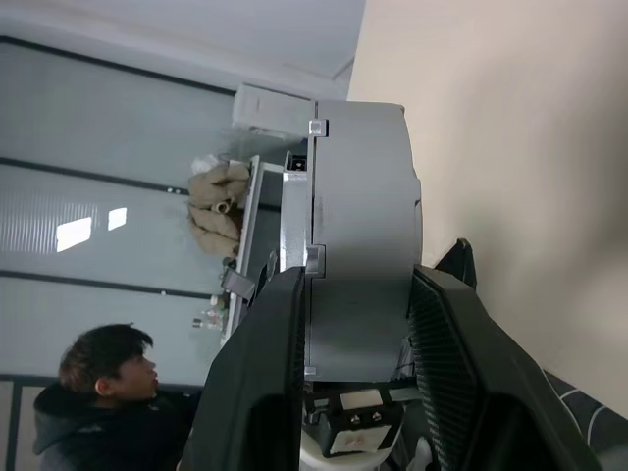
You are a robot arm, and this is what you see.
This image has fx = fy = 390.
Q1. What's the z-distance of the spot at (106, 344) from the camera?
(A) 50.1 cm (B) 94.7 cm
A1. B

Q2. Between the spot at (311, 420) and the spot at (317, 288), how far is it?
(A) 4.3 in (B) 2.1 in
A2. A

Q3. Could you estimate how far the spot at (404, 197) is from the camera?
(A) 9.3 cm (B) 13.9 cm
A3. A

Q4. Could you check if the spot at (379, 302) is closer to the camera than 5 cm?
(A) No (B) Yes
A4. A

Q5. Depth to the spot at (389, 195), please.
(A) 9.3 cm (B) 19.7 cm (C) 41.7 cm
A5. A

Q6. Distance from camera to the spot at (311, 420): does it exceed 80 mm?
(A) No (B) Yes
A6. B

